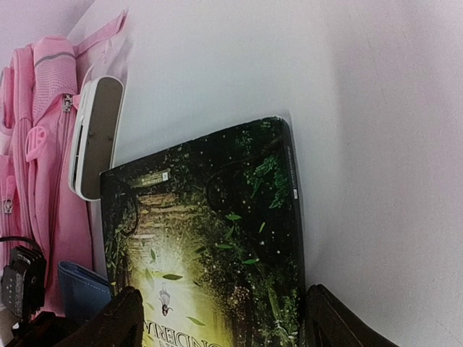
> With the camera turned upside down around its lens axis, which side of the book near (201, 213) would the pink strap near (113, 27) be on, right or left?
right
> Would the book near (201, 213) have to move leftward in the image to sit directly above or below the pink strap near (113, 27)?
yes
